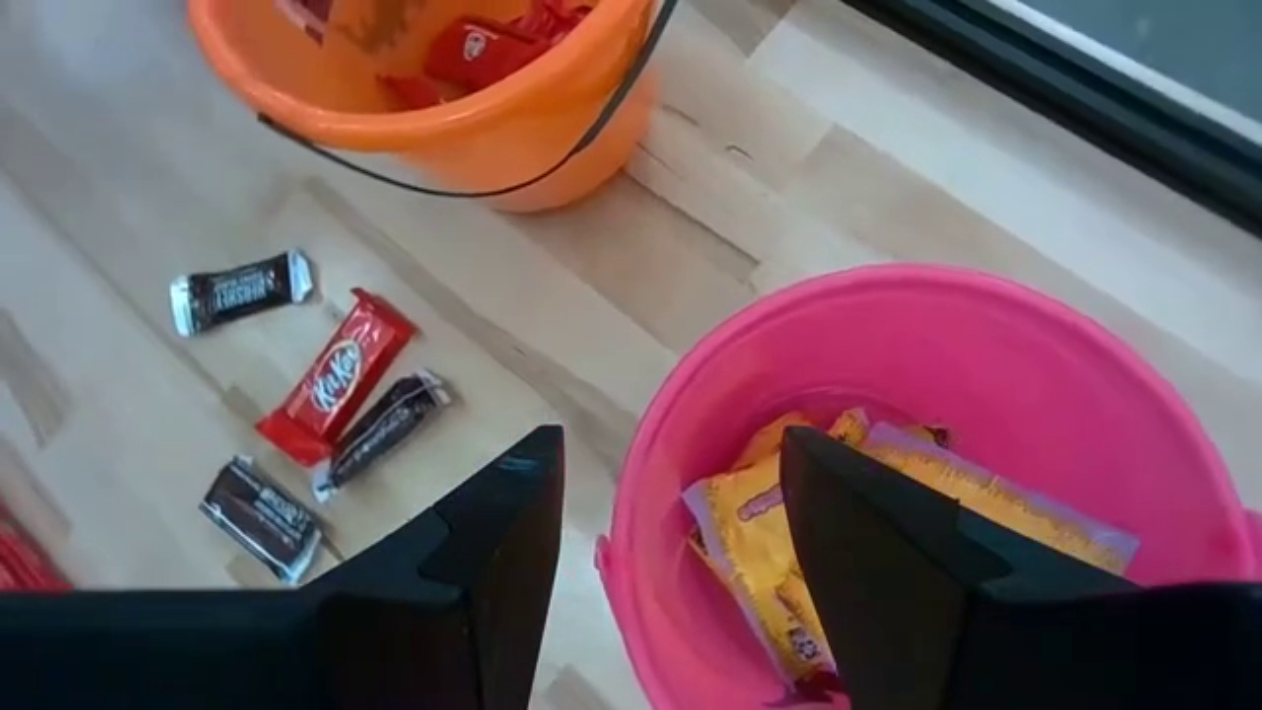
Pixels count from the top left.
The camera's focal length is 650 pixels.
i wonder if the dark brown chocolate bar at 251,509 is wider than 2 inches nope
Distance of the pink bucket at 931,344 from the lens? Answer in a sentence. The range from the camera to the pink bucket at 931,344 is 0.191 metres.
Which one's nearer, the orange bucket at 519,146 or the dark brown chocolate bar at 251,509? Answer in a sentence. From the camera's viewpoint, the closer of the orange bucket at 519,146 and the dark brown chocolate bar at 251,509 is the orange bucket.
